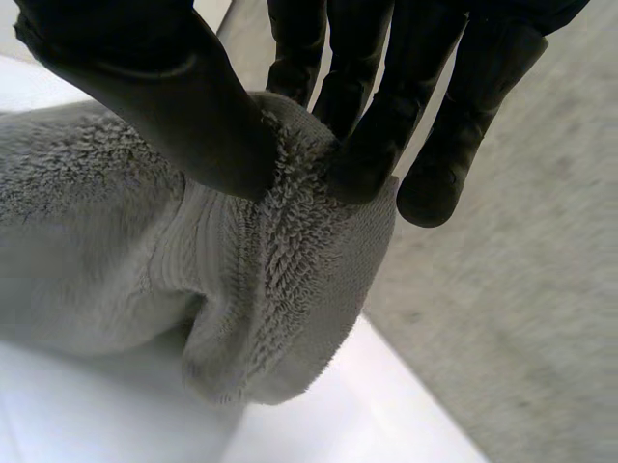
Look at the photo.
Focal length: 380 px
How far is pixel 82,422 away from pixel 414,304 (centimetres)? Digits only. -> 51.4
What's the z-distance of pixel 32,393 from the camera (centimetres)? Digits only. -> 30.5
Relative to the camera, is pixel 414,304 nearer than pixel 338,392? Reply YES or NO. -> NO
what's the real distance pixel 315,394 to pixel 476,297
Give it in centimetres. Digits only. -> 30.3
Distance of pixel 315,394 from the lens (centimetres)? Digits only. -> 48.4
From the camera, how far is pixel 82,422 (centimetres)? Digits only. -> 30.9
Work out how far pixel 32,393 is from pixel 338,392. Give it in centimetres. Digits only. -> 34.9
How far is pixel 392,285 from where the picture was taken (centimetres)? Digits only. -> 68.5
